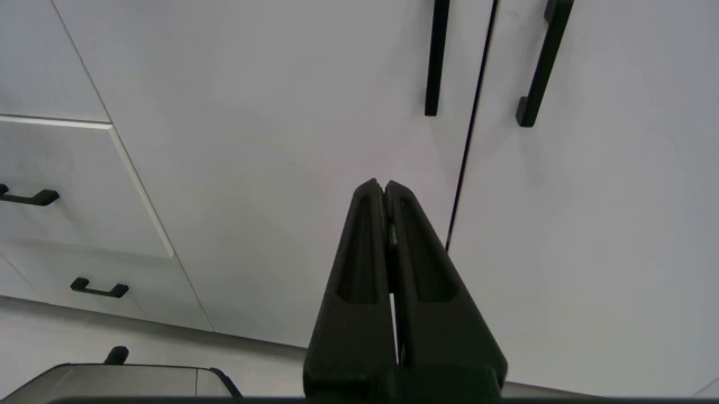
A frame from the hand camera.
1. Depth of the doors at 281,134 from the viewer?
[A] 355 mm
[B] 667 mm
[A] 355 mm
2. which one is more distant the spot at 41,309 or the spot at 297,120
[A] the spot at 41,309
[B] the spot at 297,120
[A] the spot at 41,309
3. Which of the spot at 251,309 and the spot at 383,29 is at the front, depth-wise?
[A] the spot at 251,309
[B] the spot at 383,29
[B] the spot at 383,29
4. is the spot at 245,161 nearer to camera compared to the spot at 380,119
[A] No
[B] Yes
[A] No
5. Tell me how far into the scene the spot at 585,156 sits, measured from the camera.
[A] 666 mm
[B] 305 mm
[B] 305 mm
